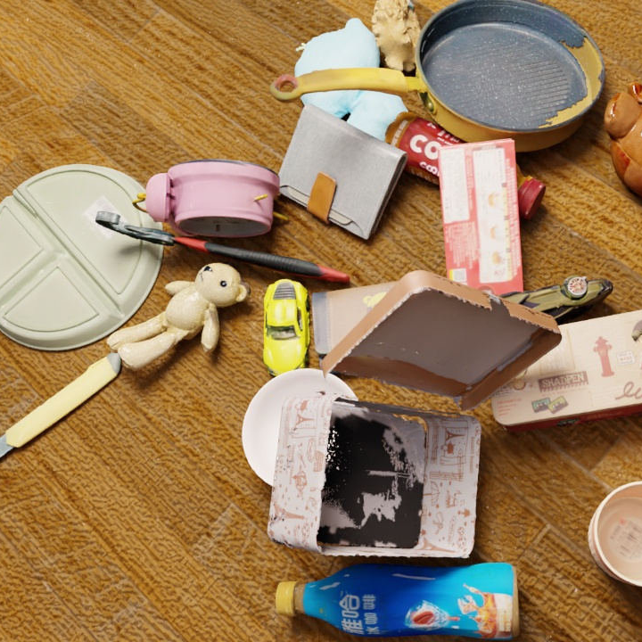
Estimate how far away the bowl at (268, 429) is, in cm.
79.8
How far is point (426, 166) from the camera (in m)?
0.830
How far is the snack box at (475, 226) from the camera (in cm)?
81.5
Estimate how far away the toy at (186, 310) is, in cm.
86.1
